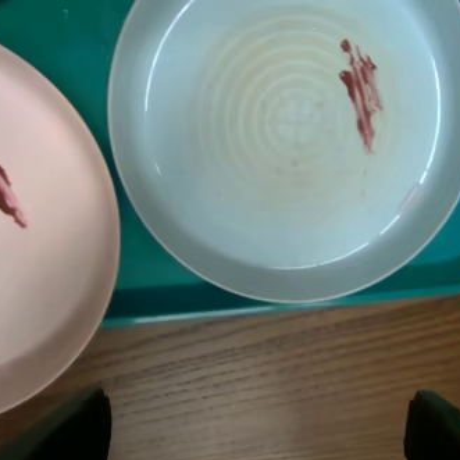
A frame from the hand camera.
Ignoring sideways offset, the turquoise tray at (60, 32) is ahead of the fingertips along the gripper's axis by 0.17 m.
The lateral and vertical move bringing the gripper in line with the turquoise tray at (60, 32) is 0.09 m left and 0.07 m up.
